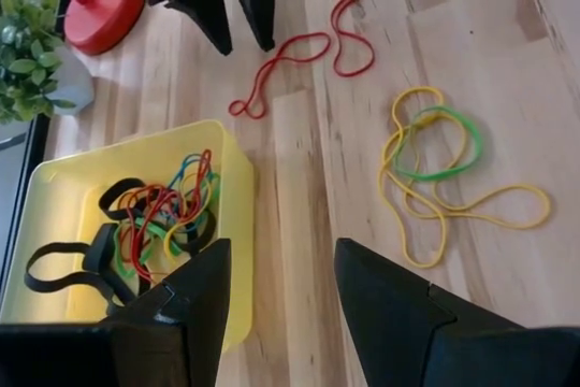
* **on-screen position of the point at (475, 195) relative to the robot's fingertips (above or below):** Above
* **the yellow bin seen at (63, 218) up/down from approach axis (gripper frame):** Down: 0.111 metres
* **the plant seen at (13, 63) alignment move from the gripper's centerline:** Left: 0.281 metres, then up: 0.063 metres
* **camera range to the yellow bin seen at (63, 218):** 0.413 metres
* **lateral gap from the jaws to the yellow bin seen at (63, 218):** Left: 0.244 metres
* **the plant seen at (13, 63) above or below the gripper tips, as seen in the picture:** Above
